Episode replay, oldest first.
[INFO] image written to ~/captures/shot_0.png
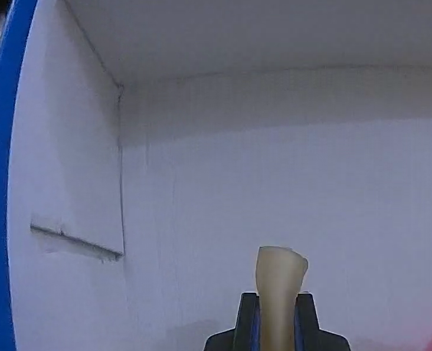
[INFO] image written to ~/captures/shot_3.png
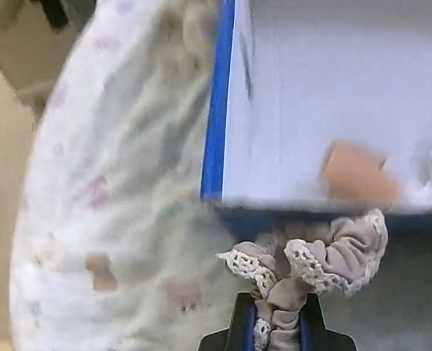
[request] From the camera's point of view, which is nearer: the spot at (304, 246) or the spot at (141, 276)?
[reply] spot at (304, 246)
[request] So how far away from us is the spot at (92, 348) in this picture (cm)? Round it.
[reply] 21
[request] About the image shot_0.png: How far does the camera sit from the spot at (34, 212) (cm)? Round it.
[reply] 11
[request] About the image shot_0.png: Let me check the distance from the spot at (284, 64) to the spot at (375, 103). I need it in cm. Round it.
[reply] 6
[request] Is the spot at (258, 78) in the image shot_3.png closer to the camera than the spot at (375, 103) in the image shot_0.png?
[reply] no
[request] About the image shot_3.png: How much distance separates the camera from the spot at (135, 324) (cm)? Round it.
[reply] 22
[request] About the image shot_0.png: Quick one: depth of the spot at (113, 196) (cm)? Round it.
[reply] 20
